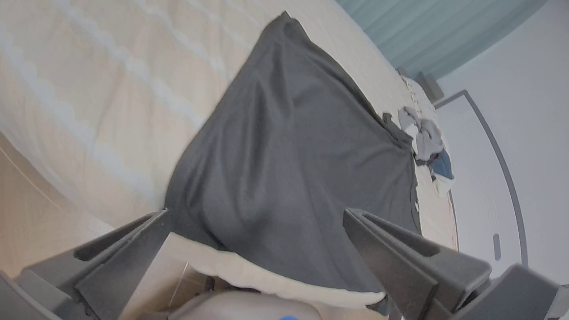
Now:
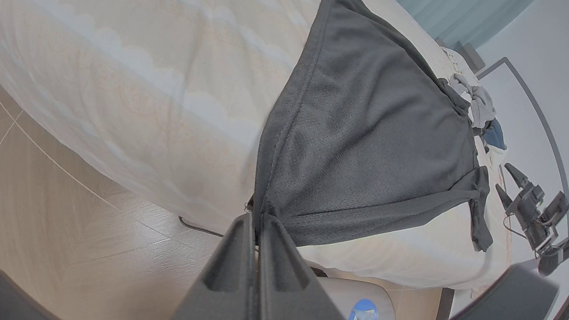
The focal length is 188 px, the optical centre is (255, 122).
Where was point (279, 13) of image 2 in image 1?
[200, 59]
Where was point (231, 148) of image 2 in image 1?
[126, 189]
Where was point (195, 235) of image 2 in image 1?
hidden
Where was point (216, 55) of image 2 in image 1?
[124, 110]
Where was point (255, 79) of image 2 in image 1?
[153, 132]
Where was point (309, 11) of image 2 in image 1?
[237, 54]
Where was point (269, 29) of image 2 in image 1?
[183, 79]
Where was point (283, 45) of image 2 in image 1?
[192, 96]
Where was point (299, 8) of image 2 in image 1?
[226, 51]
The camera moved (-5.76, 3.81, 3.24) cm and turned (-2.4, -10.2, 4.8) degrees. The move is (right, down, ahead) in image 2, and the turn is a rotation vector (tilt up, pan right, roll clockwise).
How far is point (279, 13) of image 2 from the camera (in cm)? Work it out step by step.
Same point in image 1: (200, 59)
Lens distortion: too large to triangulate
Depth by eye ≈ 18.4 cm
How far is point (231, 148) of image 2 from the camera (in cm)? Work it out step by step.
Same point in image 1: (126, 189)
Lens distortion: too large to triangulate
Depth by eye ≈ 11.0 cm
